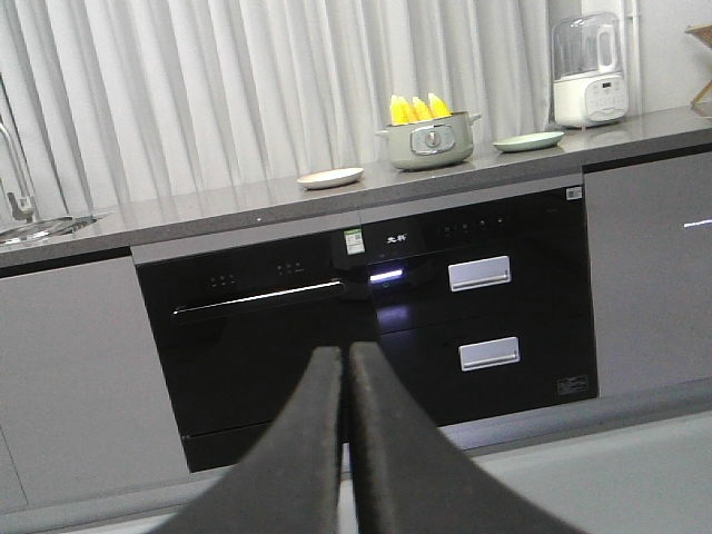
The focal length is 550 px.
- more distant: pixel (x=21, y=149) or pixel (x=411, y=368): pixel (x=21, y=149)
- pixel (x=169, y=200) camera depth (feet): 6.1
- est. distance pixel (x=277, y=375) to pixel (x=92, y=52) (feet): 4.2
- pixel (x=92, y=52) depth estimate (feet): 6.2
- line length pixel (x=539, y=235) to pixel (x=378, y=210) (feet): 1.4
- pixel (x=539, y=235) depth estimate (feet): 4.8
